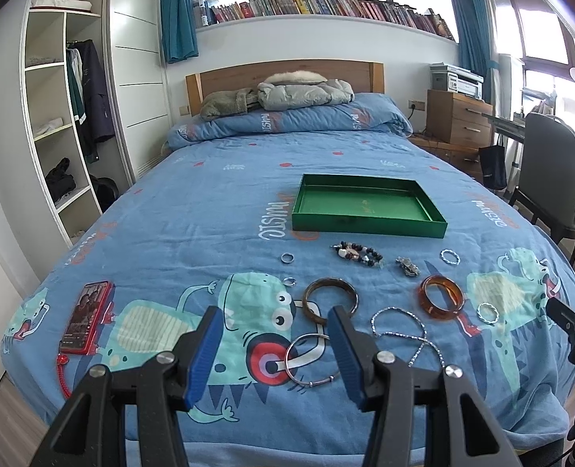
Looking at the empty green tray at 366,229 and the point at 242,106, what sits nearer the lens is the empty green tray at 366,229.
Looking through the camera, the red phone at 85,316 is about 0.295 m away.
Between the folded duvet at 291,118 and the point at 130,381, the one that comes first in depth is the point at 130,381.
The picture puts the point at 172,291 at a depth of 0.339 m.
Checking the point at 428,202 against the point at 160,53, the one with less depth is the point at 428,202.
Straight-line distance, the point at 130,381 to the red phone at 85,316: 0.388 m.
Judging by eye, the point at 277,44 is 1.473 m from the camera.
